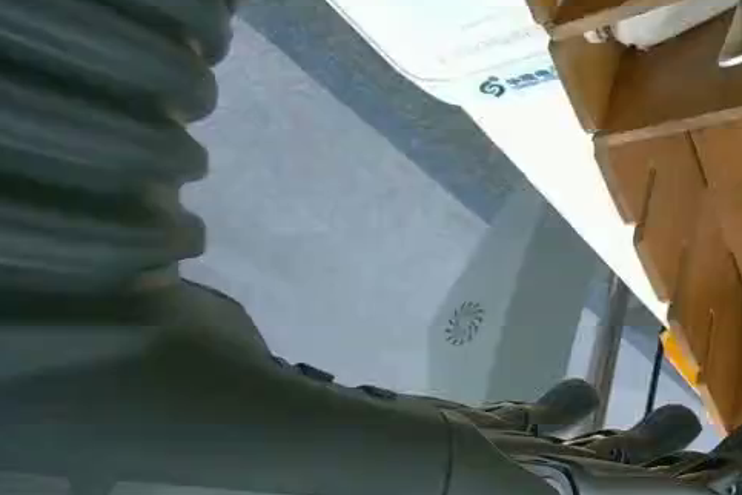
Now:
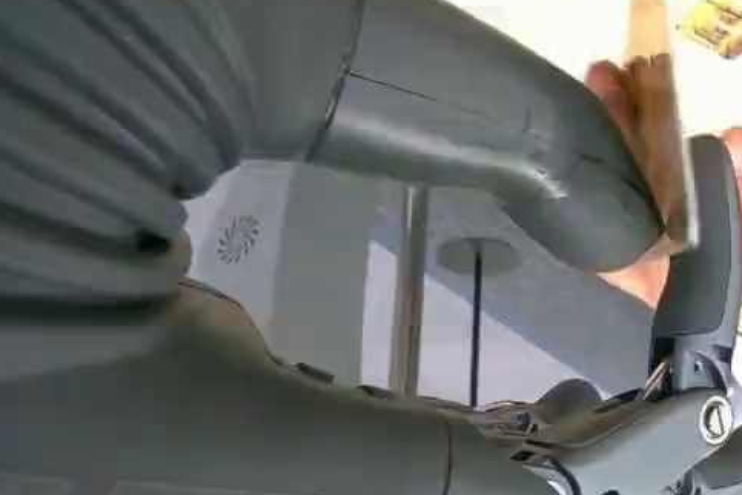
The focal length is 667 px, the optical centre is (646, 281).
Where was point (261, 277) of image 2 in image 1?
[482, 359]
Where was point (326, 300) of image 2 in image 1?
[530, 393]
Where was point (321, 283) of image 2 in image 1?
[528, 376]
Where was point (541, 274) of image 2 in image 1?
hidden
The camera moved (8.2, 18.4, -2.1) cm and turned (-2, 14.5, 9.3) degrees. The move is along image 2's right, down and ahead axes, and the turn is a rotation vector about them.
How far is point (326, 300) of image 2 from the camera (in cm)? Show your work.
In image 1: (530, 393)
Lens distortion: small
Corrected for the turn = (530, 393) rotated by (2, -14.5, -9.3) degrees = (366, 410)
Parallax in y = 410 − 300 = 110 px
Pixels from centre = 410 − 281 = 129 px
Depth = (focal length × move down − pixels from centre × move ahead) ÷ parallax = (667 × 18.4 − 129 × (-2.1)) ÷ 110 = (12272.8 − (-270.9)) ÷ 110 = 12543.7 ÷ 110 = 114.0 cm
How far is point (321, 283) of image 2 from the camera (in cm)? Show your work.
In image 1: (528, 376)
Lens distortion: small
Corrected for the turn = (528, 376) rotated by (2, -14.5, -9.3) degrees = (360, 392)
Parallax in y = 392 − 283 = 109 px
Pixels from centre = 392 − 281 = 111 px
Depth = (focal length × move down − pixels from centre × move ahead) ÷ parallax = (667 × 18.4 − 111 × (-2.1)) ÷ 109 = (12272.8 − (-233.1)) ÷ 109 = 12505.9 ÷ 109 = 114.7 cm
